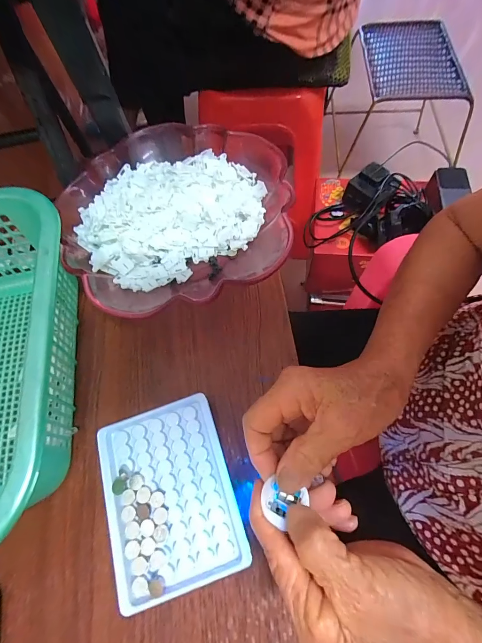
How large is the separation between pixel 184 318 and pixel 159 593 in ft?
0.72

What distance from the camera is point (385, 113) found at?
113.6 centimetres

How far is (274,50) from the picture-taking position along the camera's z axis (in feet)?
1.70

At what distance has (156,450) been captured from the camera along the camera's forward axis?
0.843 feet

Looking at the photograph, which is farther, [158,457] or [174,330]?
[174,330]

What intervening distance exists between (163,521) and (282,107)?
0.73 metres

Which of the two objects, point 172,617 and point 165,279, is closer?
point 172,617

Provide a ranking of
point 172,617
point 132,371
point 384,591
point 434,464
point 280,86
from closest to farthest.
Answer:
1. point 384,591
2. point 172,617
3. point 434,464
4. point 132,371
5. point 280,86

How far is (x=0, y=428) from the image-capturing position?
29.0cm

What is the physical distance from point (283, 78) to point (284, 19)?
0.12 meters

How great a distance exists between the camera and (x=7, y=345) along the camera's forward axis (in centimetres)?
32.8

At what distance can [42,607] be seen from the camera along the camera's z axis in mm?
240

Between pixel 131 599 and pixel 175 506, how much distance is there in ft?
0.20

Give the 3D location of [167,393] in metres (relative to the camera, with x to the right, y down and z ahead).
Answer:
(-0.072, 0.070, 0.294)

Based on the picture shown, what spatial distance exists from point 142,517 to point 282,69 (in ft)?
2.36

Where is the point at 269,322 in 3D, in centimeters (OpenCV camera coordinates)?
(3.0, 0.1, 31.4)

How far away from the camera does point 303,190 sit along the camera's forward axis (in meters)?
0.83

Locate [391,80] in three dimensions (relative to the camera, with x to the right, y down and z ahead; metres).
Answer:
(0.405, -0.650, 0.814)

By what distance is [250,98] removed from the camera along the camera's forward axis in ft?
2.02

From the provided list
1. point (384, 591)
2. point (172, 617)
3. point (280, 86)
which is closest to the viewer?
point (384, 591)

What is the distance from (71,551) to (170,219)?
1.077 feet

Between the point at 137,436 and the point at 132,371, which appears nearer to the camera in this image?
the point at 137,436

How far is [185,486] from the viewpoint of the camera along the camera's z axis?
0.24 m
